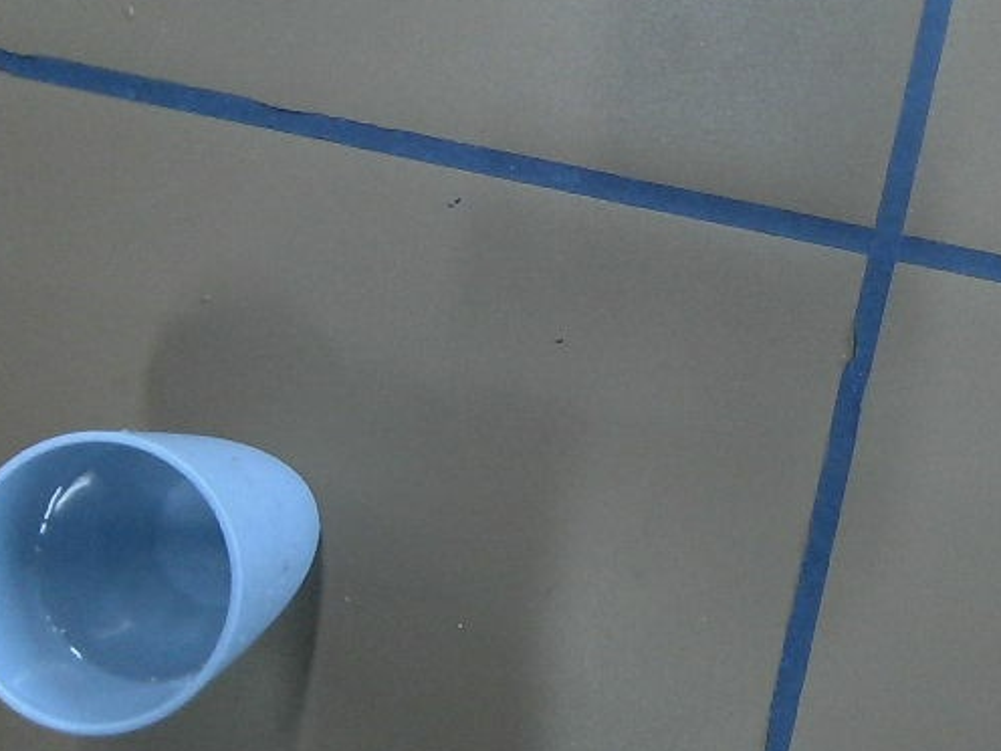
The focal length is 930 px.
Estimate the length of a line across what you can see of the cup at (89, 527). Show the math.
Actual size ≈ 7.9 cm
Opposite edges: (16, 454), (227, 665)
Apparent size = √((227 − 16)² + (665 − 454)²) = 298 px
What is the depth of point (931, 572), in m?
0.343
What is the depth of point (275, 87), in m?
0.351
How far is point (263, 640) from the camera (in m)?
0.350
